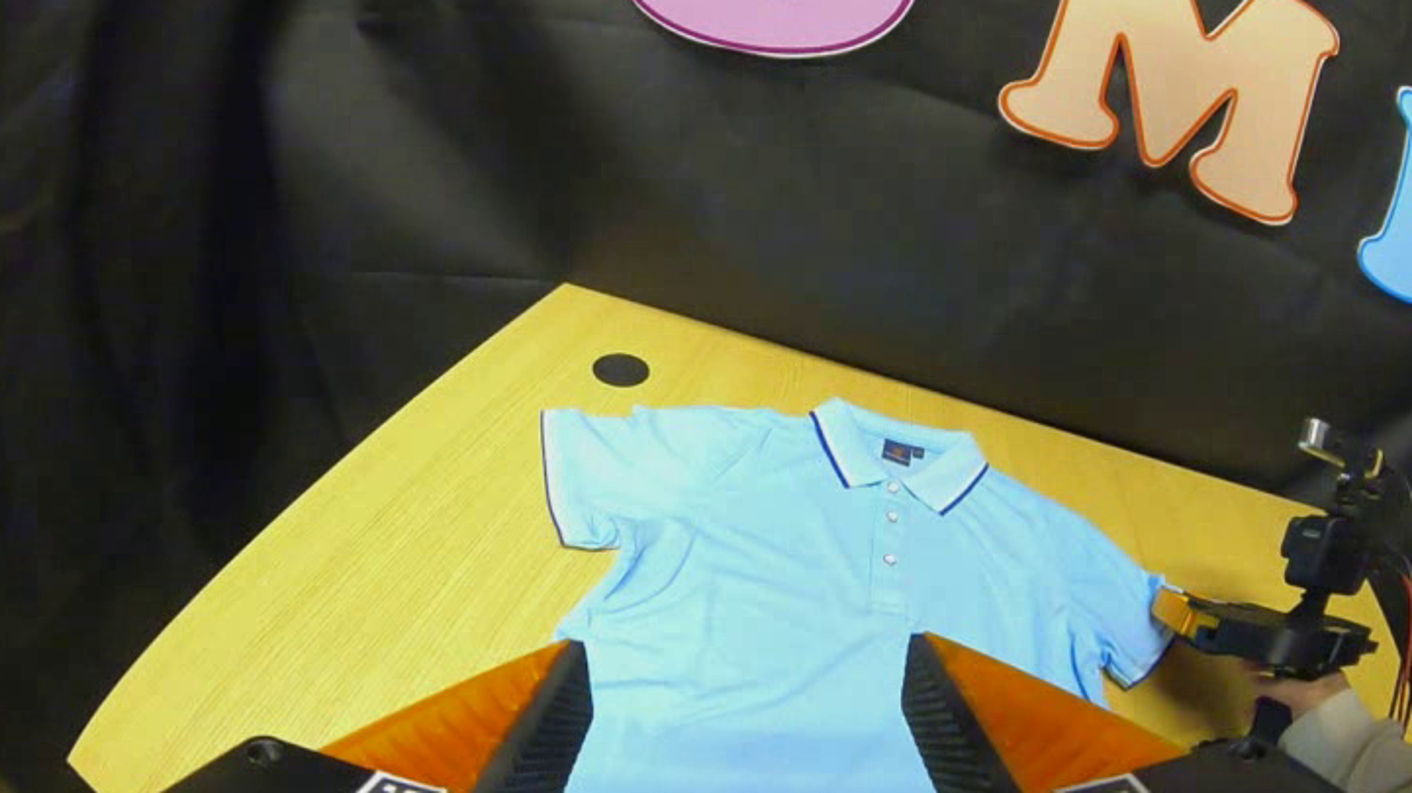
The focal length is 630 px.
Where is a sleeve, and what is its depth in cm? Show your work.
Pixel: (631, 463)
Edge pixels: (545, 479), (715, 475)
Size in pixels = sqrt((715 - 545)^2 + (479 - 475)^2) = 170 px
Physical size: about 12.7 cm
Depth = focal length * physical size / size in pixels = 630 * 12.7 / 170 = 47.1 cm
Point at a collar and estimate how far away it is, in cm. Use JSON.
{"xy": [944, 476], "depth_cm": 51.7}
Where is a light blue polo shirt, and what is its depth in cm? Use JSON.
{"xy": [753, 521], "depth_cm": 43.7}
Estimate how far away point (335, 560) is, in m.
0.316
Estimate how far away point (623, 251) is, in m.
0.623
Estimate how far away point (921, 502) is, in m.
0.485
